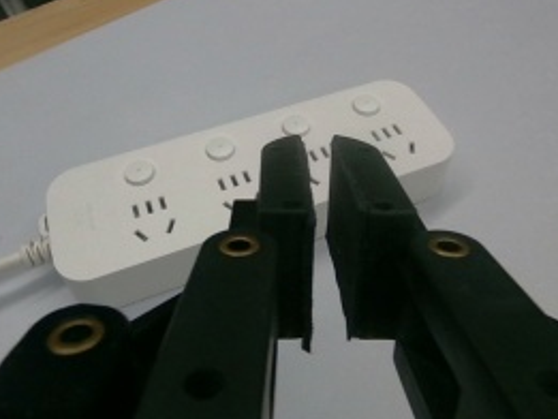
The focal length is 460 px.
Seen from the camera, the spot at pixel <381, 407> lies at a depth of 192 millimeters.
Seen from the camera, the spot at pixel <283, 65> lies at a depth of 327 millimeters.
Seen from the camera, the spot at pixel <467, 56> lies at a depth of 329 millimeters.
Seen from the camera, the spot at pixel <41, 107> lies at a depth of 304 millimeters.
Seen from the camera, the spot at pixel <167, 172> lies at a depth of 230 millimeters.
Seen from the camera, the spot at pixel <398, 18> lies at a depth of 361 millimeters.
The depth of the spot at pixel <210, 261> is 72 millimeters.
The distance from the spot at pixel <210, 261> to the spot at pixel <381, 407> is 149 millimeters.
